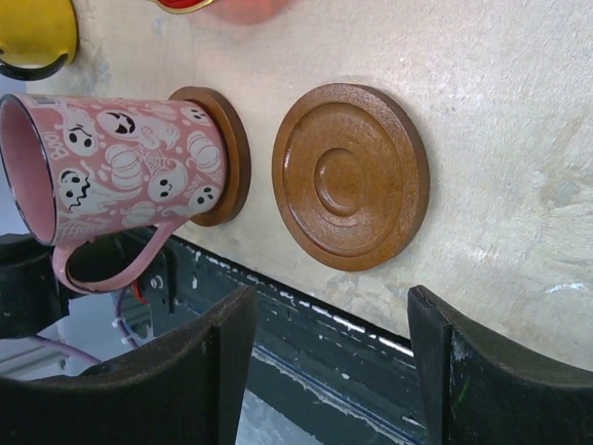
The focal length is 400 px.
Select the object closer to the gripper's fingertips: the brown coaster at (350, 170) or the pink mug at (96, 167). The brown coaster.
Are the parallel jaws to the left of the yellow mug at (37, 28)? No.
When the brown coaster at (350, 170) is moved to the yellow mug at (37, 28), is the motion up or down in the image? Up.
Using the yellow mug at (37, 28) as the baseline, is the pink mug at (96, 167) farther from the camera or closer to it? Closer.
